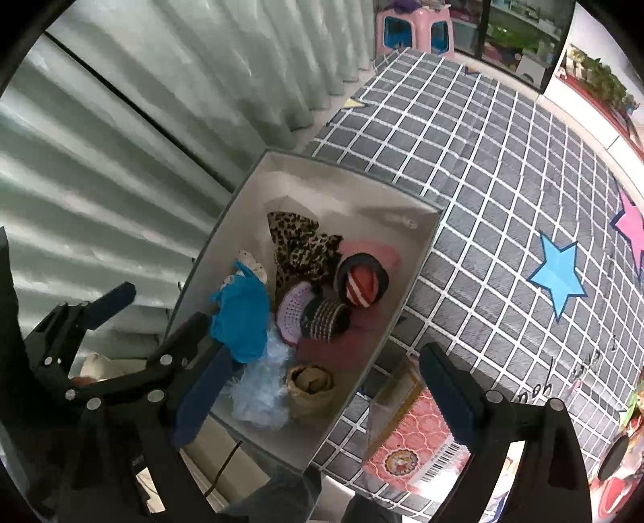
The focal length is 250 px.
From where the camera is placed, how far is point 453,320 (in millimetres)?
266

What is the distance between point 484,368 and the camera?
0.245m

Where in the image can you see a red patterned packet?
(410, 438)

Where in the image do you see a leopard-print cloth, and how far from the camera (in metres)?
(302, 245), 0.281 metres

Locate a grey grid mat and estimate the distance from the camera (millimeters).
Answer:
(502,200), 274 millimeters

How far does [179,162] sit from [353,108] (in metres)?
0.557

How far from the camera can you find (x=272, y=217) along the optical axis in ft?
0.918

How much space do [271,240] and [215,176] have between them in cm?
63.7

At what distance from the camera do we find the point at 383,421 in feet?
0.530

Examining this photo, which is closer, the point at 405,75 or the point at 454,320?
the point at 454,320

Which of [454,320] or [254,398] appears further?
[454,320]

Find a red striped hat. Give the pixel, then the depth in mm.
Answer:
(362, 281), 240 mm

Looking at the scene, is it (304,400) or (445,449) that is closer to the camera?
(445,449)

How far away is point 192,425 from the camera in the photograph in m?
0.067

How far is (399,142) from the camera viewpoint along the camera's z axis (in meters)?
0.322

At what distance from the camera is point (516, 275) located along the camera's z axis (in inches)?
10.03

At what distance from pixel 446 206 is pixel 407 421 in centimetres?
26.6

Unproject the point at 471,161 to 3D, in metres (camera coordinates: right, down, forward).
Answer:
(0.217, -0.167, 0.293)

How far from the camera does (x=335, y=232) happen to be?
315 mm

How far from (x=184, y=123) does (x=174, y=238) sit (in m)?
0.411

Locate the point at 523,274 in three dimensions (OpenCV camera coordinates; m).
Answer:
(0.265, 0.000, 0.252)

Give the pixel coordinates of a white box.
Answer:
[418,245]

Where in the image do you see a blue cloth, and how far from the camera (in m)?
(241, 317), 0.212 m
